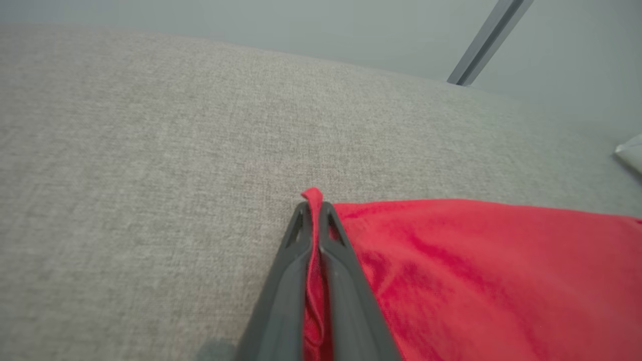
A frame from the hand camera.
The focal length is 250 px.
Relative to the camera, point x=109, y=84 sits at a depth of 125 mm.
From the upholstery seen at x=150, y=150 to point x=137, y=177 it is 15 mm.
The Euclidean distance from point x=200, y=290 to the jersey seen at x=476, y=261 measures 105 mm.
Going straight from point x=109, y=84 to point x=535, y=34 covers 677 mm.
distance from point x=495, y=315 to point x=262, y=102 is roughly 150 mm
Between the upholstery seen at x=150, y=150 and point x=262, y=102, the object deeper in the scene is point x=262, y=102.
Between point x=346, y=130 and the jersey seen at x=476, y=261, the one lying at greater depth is point x=346, y=130.
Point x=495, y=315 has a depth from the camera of 88 mm.
